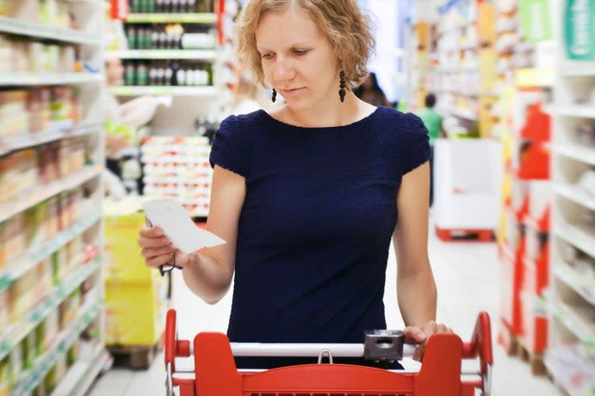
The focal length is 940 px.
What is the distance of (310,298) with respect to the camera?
6.62 feet

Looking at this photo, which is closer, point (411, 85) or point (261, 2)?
point (261, 2)

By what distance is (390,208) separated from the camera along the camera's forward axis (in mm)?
2059

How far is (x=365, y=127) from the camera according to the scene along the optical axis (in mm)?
2067

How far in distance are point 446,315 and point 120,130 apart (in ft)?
9.36

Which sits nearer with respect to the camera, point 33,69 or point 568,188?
point 33,69

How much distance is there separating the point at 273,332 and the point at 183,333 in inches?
181

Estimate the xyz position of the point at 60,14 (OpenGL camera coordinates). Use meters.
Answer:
(-1.24, 0.96, -4.86)

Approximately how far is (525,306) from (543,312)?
0.20 m

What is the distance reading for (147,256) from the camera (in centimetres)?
195

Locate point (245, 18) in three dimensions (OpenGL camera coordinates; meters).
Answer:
(-0.11, 0.39, -2.02)

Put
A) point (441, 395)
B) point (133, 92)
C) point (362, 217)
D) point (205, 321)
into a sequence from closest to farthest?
1. point (441, 395)
2. point (362, 217)
3. point (205, 321)
4. point (133, 92)

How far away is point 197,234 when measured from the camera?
5.52ft

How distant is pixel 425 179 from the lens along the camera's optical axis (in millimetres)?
2149

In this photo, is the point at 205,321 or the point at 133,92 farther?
the point at 133,92

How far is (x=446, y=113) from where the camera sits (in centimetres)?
1703

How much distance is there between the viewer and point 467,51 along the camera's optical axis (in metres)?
14.2

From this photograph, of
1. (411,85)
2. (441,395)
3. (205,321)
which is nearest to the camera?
(441,395)

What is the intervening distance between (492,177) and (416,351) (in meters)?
8.91

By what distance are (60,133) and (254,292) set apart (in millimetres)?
2792

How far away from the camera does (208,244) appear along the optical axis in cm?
168

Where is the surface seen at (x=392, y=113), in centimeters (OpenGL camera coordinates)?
(21, 19, -211)

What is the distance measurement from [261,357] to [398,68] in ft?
96.1
